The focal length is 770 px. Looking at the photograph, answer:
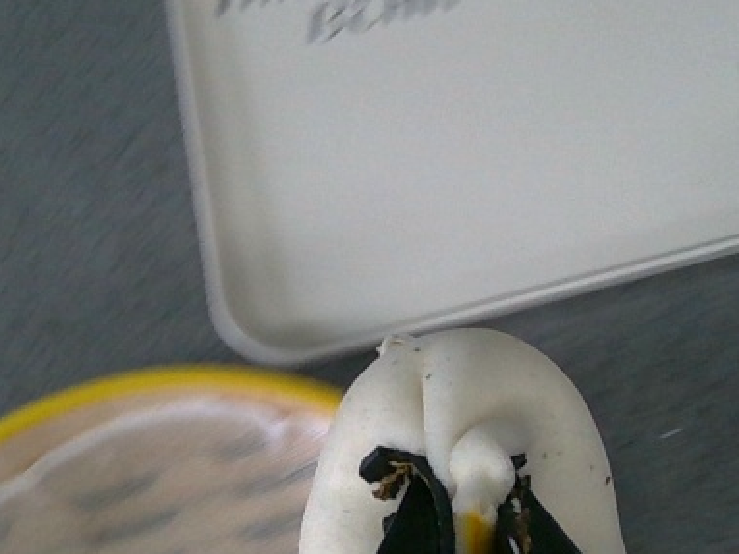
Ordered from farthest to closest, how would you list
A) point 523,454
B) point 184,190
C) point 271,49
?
point 271,49 > point 184,190 > point 523,454

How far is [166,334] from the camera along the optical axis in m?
0.313

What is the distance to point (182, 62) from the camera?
417 mm

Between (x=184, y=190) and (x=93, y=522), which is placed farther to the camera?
(x=184, y=190)

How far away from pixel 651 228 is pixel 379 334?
129 mm

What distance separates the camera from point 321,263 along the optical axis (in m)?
0.329

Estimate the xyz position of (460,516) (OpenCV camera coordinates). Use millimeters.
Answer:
(10, 27, 84)

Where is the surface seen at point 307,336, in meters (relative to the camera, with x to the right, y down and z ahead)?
(-0.024, 0.024, 0.307)

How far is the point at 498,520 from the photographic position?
0.272ft

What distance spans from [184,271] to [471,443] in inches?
10.25

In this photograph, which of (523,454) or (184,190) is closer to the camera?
(523,454)

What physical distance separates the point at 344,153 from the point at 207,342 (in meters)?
0.116

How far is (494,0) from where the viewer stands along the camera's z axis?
0.425 metres

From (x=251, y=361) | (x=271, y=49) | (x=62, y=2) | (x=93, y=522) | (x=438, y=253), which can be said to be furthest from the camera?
(x=62, y=2)

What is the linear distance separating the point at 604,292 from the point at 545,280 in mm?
26

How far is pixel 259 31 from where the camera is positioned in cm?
42.5

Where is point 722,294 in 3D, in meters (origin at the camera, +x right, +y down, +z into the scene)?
(0.146, 0.007, 0.315)

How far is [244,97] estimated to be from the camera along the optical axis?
39.7 centimetres

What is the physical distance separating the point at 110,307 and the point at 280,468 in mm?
122

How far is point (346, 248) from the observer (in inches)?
13.12

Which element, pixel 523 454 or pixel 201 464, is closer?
pixel 523 454

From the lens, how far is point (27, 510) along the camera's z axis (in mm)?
239

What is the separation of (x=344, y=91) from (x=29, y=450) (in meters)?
0.230
